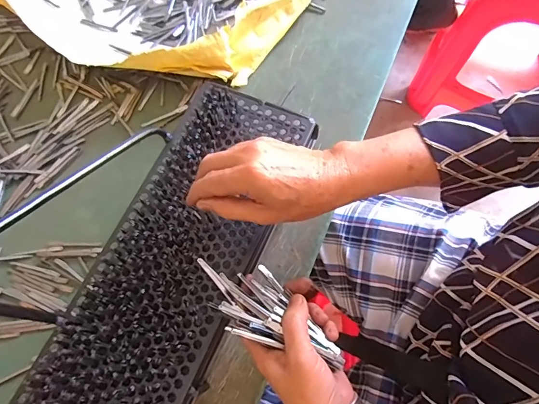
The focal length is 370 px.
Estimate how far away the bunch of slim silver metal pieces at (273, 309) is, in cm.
33.7
